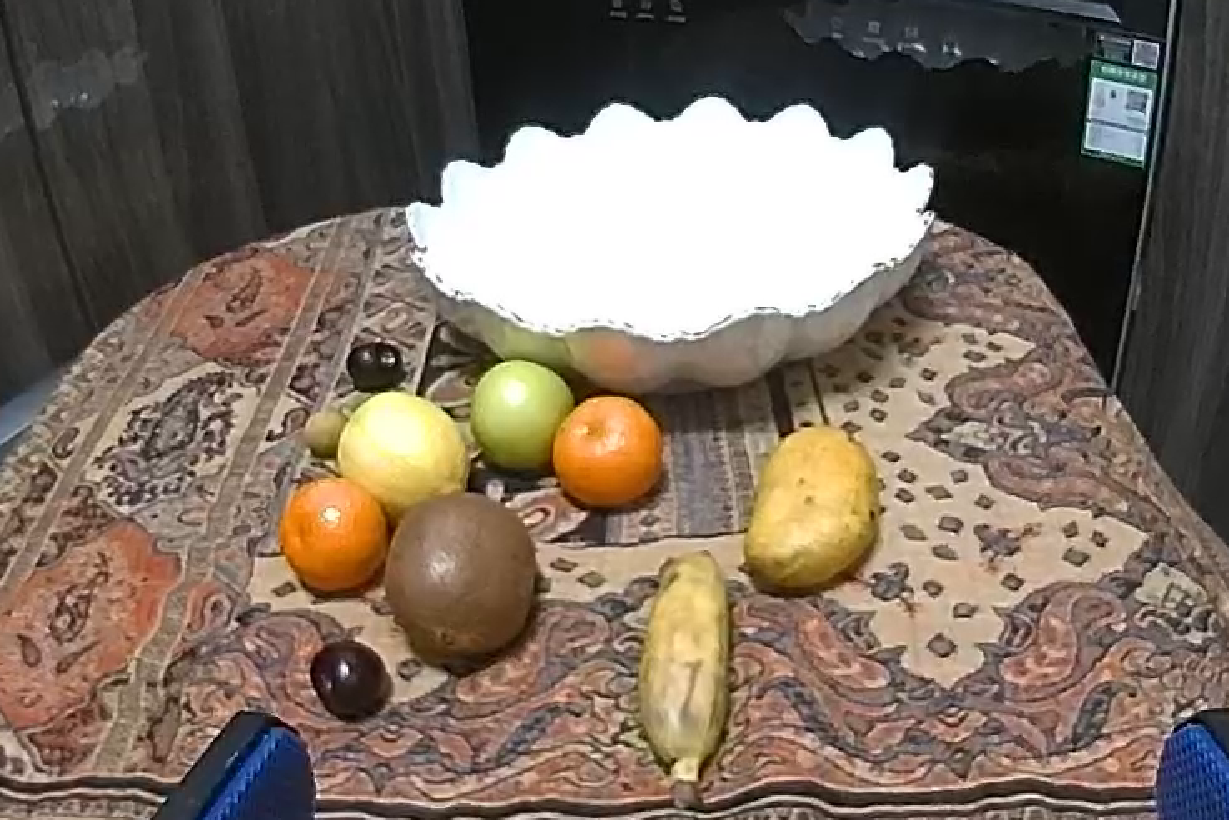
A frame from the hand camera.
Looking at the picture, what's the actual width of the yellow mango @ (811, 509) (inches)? 2.0 in
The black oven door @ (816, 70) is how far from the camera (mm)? 709 mm
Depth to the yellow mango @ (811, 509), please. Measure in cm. 38.9 cm
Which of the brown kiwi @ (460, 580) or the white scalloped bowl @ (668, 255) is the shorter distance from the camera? the brown kiwi
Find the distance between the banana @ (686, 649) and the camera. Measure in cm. 34.1 cm
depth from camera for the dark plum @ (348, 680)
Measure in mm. 339 mm
